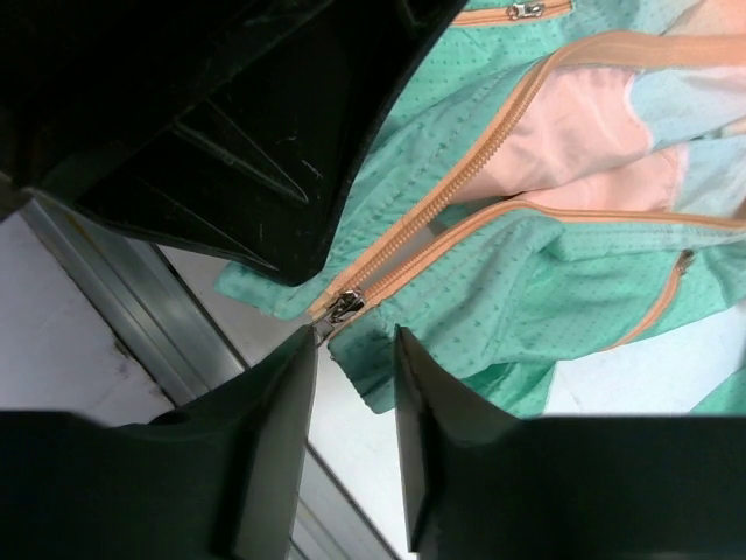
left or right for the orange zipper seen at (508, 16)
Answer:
Hmm, right.
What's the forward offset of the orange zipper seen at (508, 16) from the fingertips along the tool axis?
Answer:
Looks like 20.8 cm.
